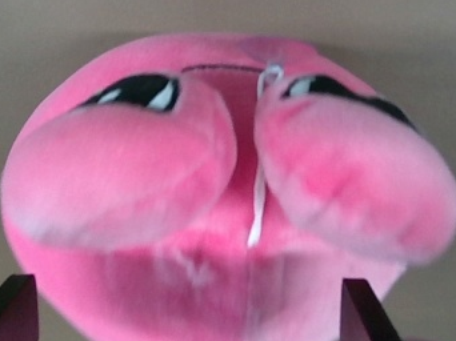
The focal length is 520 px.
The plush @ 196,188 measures 17.9 centimetres across.
